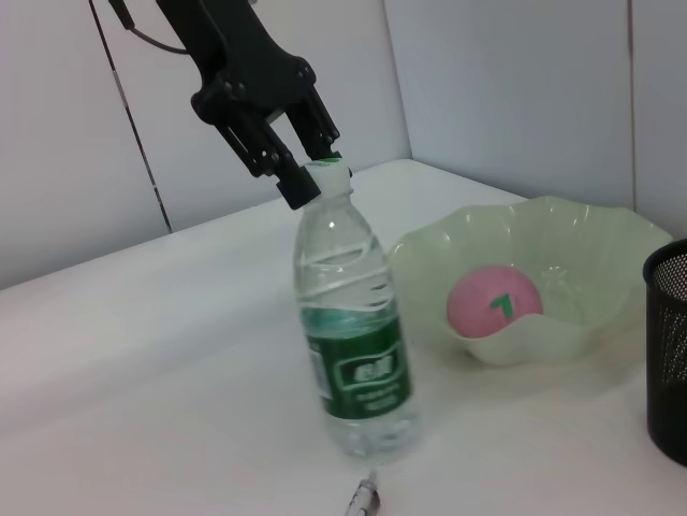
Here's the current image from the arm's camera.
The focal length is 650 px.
distance from camera to the spot at <93, 346> (mm): 619
farther object (the spot at <47, 495> | the spot at <508, 172>): spot at <508, 172>
the spot at <316, 329> z-depth (mm): 368
the spot at <186, 227>/the spot at <169, 468> closer to camera: spot at <169, 468>
